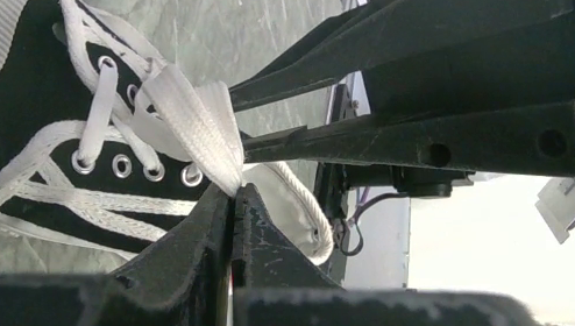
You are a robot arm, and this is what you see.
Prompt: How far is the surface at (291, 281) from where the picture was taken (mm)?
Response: 80 mm.

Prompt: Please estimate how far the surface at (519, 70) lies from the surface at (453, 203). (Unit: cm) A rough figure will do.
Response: 160 cm.

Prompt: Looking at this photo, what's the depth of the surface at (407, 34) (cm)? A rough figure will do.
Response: 15 cm.

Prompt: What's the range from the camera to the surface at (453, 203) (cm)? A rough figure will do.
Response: 167 cm.

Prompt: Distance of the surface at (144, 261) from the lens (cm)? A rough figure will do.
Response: 9 cm.

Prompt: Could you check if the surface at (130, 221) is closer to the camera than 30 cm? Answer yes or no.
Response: Yes.

